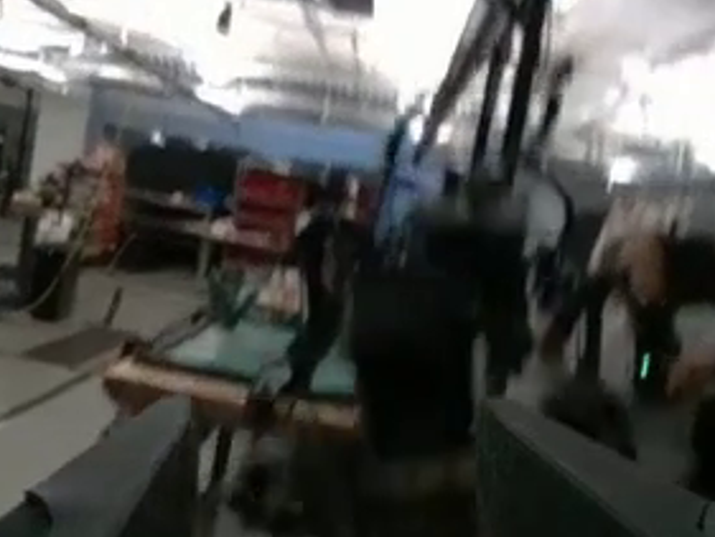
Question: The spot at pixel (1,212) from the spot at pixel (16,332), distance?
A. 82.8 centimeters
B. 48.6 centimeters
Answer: A

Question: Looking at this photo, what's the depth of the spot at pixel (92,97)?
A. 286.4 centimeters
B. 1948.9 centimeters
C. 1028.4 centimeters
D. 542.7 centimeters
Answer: D

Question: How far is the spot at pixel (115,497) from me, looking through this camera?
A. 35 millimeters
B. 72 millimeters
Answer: B

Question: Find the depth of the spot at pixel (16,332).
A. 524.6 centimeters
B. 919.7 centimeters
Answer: A

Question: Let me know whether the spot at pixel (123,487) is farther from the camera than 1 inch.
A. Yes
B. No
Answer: A

